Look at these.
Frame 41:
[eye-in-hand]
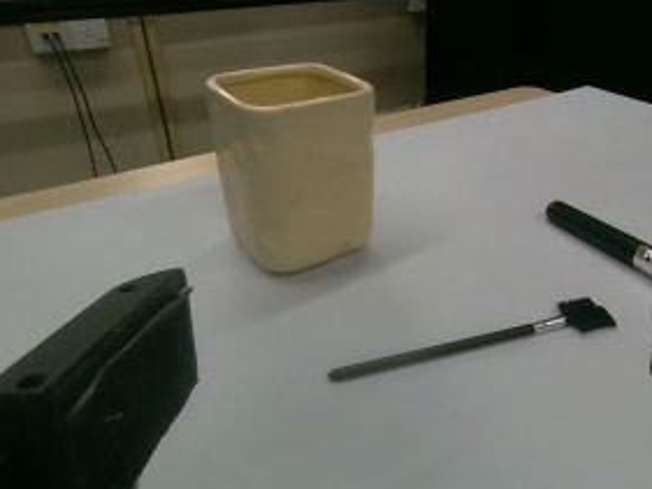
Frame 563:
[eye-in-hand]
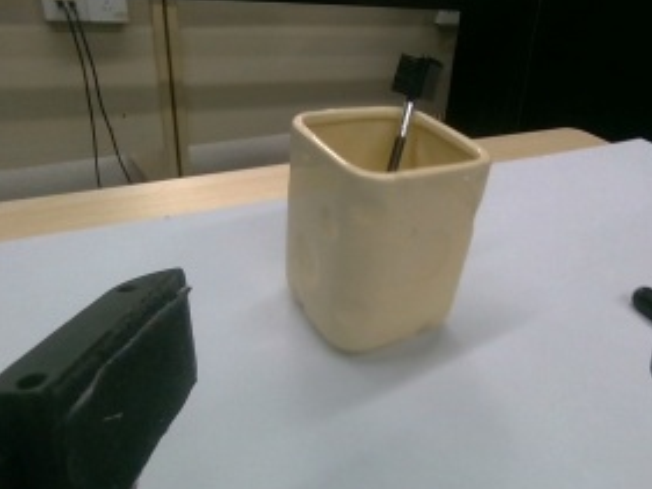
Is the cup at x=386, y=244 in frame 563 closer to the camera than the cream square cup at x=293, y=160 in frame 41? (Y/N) Y
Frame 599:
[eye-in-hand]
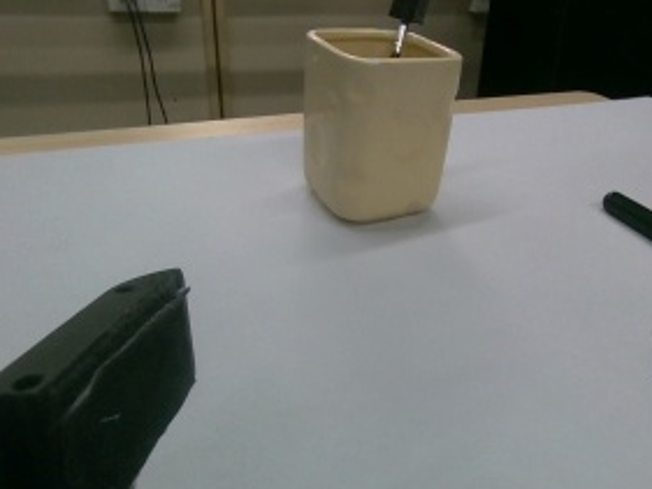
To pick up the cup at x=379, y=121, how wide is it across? 9.4 cm
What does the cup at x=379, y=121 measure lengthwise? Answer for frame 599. 13.3 cm
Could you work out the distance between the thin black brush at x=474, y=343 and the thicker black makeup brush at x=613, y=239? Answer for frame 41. 13.9 cm
